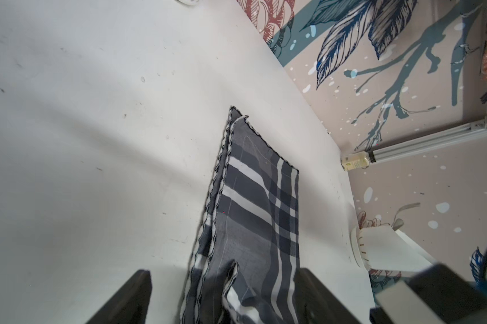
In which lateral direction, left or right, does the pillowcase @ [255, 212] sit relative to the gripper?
With respect to the fingers, the pillowcase @ [255, 212] is located on the right.
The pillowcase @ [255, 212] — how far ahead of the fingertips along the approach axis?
Along the tool axis, the pillowcase @ [255, 212] sits beyond the tool tip by 14.7 cm.
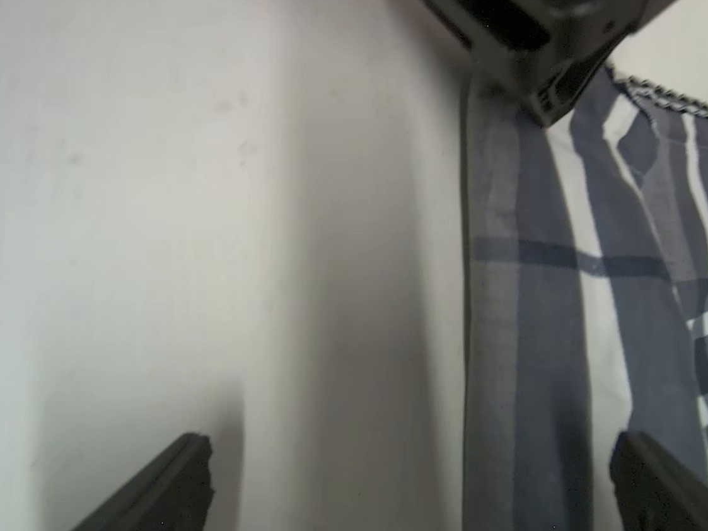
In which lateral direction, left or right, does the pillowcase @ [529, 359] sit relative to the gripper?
With respect to the fingers, the pillowcase @ [529, 359] is located on the right.
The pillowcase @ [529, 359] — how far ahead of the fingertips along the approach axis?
Along the tool axis, the pillowcase @ [529, 359] sits beyond the tool tip by 4.1 cm.
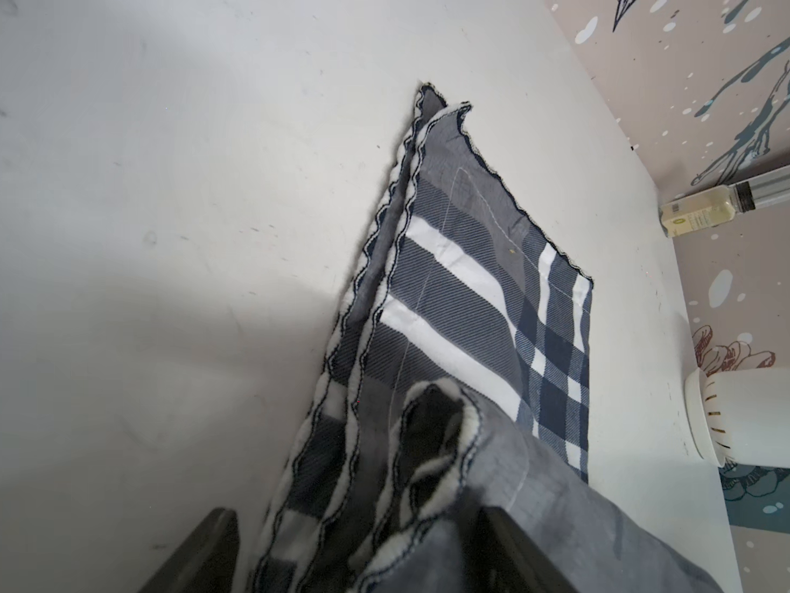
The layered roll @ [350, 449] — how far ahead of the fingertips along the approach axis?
Along the tool axis, the layered roll @ [350, 449] sits beyond the tool tip by 2.8 cm.
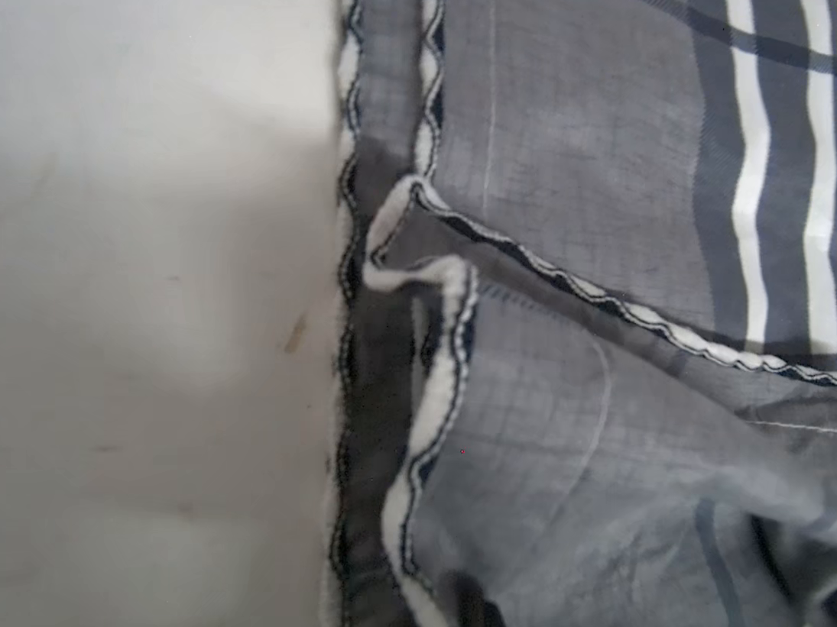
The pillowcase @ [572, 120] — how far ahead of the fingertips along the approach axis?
Along the tool axis, the pillowcase @ [572, 120] sits beyond the tool tip by 7.4 cm.
